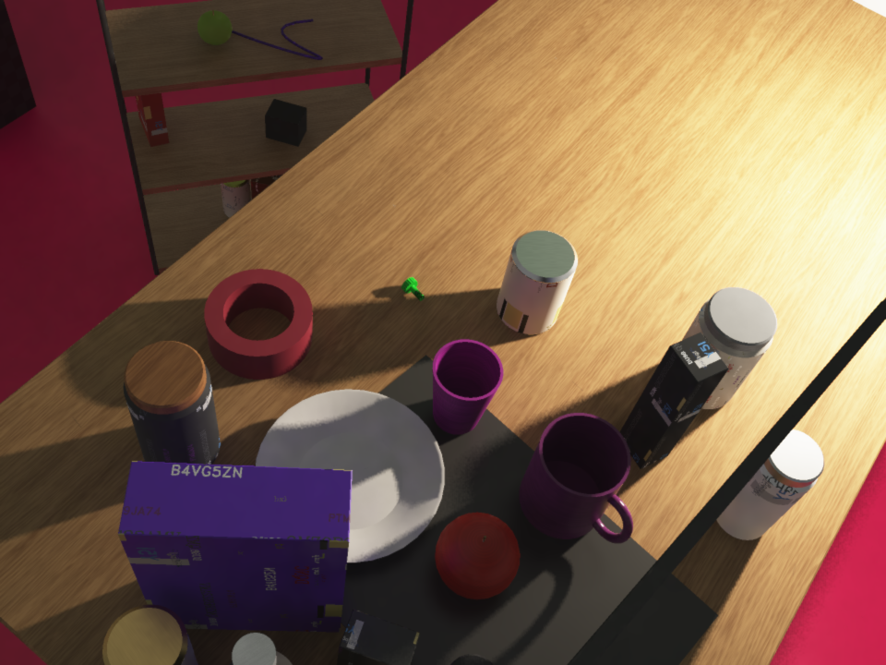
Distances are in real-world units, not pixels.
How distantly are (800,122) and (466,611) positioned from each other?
0.889 meters

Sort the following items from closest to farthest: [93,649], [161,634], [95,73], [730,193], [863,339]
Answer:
[863,339] → [161,634] → [93,649] → [730,193] → [95,73]

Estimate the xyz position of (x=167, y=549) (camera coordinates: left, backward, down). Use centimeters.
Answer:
(20.9, -72.7, 16.4)

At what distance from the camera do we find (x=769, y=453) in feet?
1.602

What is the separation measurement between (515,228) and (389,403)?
0.318 metres

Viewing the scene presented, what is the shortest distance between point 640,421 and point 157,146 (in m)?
1.403

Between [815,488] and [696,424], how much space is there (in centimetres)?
14.4

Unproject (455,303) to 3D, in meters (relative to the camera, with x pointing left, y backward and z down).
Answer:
(-0.015, -1.140, -0.035)

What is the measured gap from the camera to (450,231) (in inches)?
47.28

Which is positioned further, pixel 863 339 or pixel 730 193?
pixel 730 193

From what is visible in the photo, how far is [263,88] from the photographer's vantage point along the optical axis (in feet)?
8.459

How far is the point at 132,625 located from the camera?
77.3cm

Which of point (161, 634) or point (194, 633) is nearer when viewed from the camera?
point (161, 634)

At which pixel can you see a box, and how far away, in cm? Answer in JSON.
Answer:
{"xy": [672, 399], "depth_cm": 94.1}

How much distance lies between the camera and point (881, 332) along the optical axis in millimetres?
1193

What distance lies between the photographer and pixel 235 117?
2.116 metres

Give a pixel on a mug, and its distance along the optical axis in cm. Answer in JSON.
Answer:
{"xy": [582, 469], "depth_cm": 103.1}

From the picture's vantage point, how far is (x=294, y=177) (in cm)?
121.9

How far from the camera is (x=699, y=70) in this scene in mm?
1431
